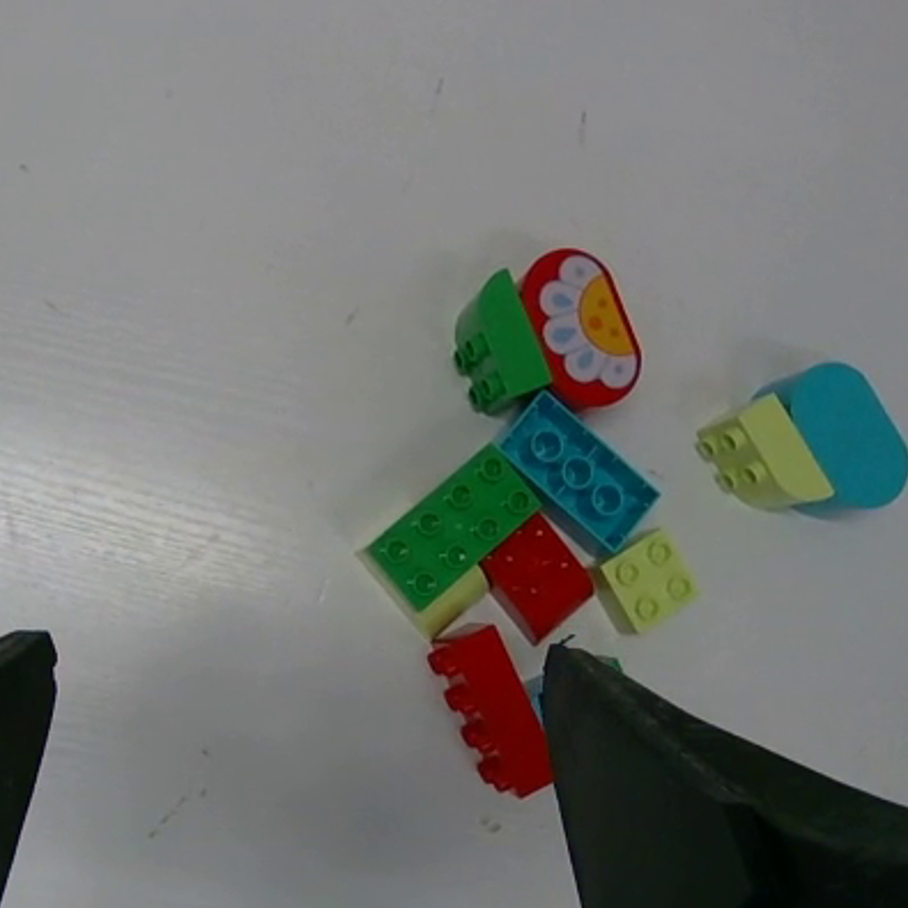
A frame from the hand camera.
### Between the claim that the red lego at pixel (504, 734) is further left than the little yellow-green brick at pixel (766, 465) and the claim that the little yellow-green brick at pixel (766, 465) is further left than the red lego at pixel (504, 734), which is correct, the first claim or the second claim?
the first claim

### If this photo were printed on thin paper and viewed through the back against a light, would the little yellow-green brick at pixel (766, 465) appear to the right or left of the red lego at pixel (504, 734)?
left

